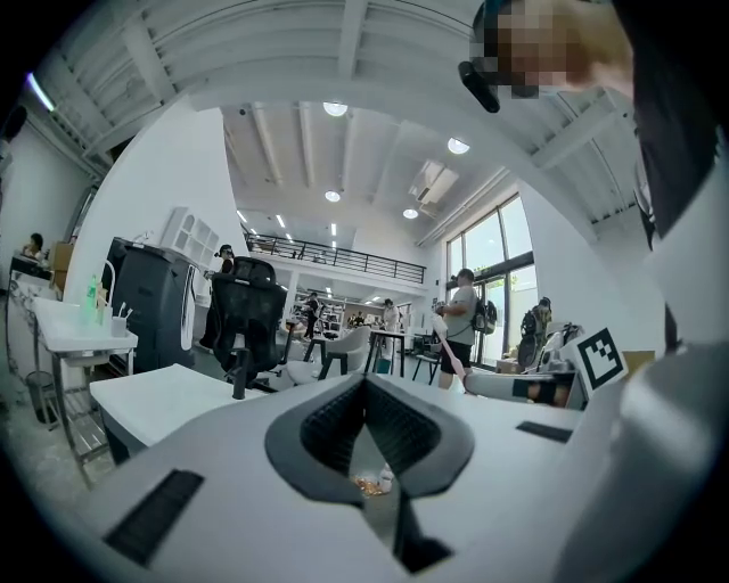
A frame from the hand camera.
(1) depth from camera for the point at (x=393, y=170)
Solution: 480.0 centimetres
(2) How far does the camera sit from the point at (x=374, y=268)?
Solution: 637.8 centimetres
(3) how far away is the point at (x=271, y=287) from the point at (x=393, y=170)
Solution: 563.0 centimetres
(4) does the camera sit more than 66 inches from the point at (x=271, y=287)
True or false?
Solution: false
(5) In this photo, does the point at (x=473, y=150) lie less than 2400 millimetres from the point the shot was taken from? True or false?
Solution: false
